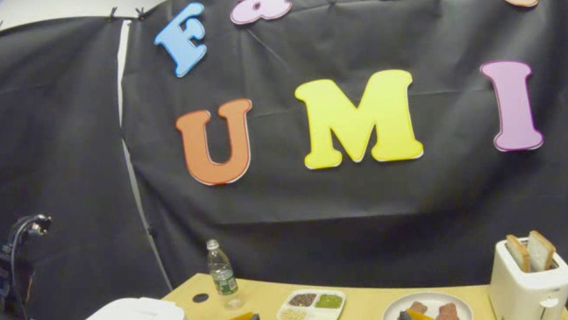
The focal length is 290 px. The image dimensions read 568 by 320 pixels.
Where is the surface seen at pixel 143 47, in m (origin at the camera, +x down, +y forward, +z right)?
(-0.583, 1.033, -0.625)

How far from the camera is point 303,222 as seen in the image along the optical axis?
33.79 inches

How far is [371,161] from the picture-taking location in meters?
0.79

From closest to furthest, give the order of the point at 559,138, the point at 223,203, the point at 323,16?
the point at 559,138
the point at 323,16
the point at 223,203

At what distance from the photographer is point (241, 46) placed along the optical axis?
917mm

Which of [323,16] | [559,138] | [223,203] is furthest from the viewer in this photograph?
[223,203]

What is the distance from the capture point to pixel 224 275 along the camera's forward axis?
2.159 ft

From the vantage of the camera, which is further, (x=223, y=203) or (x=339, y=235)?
(x=223, y=203)

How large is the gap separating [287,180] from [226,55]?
555 mm

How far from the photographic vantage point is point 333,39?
818 mm

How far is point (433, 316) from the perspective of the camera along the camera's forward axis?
1.499 feet

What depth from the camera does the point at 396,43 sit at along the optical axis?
2.445ft

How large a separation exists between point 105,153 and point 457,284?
136.0 cm

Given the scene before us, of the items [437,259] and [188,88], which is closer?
[437,259]

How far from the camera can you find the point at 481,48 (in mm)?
637

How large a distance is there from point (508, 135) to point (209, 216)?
1.02m

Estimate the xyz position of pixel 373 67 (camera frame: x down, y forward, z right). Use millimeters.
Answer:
(-324, 779, 255)

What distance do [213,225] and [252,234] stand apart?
6.28 inches

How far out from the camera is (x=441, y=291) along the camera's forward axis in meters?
0.55

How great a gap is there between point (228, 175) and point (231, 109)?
25.6 centimetres

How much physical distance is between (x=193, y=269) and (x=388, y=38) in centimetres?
119.6

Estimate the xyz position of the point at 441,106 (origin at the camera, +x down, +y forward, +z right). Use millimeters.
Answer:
(-193, 704, 436)

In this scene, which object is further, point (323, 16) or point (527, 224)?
point (323, 16)
